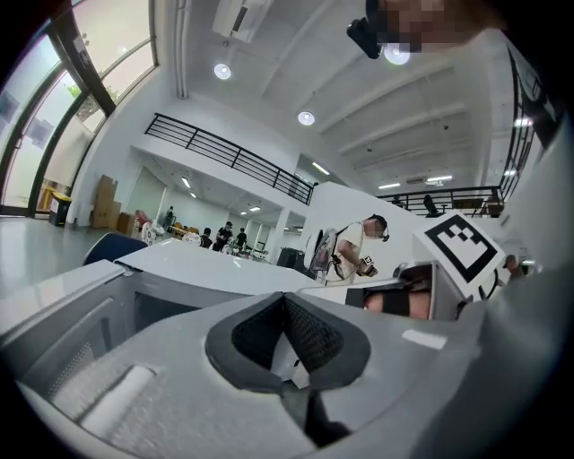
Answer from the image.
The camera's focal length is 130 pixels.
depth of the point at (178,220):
504.0 centimeters
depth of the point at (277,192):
436.5 centimeters
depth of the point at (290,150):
447.2 centimeters
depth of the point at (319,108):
360.7 centimeters
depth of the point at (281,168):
439.4 centimeters
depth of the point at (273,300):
9.4 centimeters
